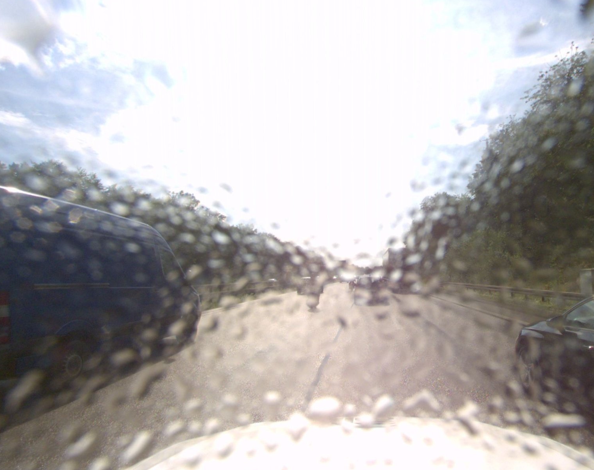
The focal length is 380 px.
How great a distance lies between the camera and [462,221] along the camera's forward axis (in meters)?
63.5

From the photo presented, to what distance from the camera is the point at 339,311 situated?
16.4 m

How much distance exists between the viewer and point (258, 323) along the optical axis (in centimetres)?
1272

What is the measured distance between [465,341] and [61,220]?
25.6 feet

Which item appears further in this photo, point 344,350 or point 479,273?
point 479,273

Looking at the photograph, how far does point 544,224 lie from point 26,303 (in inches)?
1164

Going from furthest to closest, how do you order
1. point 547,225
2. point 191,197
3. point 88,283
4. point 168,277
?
point 191,197 → point 547,225 → point 168,277 → point 88,283

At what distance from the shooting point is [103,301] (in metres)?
6.30

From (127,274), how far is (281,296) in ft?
78.2

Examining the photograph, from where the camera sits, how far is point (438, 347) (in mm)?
7412

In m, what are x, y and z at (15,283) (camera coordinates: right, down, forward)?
(-3.13, 0.58, 4.89)

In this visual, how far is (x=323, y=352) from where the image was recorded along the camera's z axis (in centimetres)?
733

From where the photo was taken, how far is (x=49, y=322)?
5275 millimetres

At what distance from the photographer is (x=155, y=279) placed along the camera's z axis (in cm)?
780

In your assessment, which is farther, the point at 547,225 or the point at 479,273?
the point at 479,273

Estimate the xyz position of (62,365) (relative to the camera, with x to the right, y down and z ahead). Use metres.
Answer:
(-3.02, 1.72, 5.46)

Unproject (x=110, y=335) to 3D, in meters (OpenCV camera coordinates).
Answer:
(-2.87, 1.59, 6.46)

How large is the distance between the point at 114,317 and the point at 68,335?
2.92 feet

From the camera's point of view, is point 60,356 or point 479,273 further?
point 479,273

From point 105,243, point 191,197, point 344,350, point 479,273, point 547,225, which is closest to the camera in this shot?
point 105,243

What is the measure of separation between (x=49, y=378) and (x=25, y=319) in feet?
2.78

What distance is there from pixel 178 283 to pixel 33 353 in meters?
3.48

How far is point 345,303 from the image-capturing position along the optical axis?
817 inches
